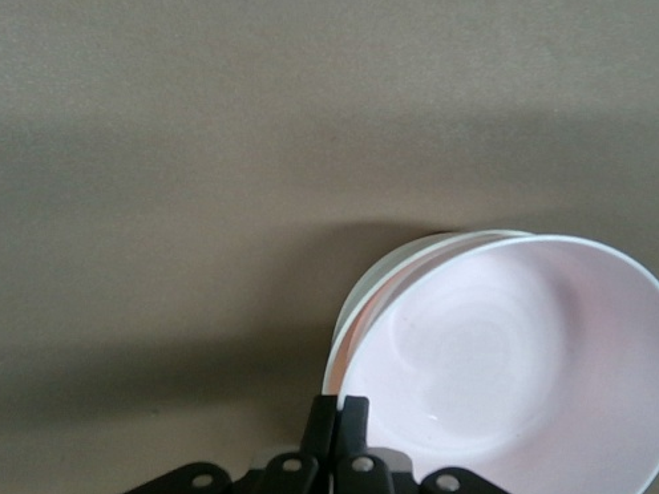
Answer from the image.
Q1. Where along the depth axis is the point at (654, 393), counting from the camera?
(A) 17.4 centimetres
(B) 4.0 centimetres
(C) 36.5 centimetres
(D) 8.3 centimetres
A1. (A)

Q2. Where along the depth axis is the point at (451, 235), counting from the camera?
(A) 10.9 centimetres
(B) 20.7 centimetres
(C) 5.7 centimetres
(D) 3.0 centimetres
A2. (B)

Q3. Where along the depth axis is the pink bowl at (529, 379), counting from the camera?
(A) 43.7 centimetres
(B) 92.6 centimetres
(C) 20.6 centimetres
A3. (C)

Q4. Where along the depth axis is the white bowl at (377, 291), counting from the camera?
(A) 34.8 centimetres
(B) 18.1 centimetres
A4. (B)

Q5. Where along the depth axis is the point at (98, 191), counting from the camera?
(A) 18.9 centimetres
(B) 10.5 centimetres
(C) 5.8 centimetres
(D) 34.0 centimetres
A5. (A)

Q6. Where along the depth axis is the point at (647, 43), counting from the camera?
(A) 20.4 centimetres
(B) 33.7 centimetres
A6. (A)

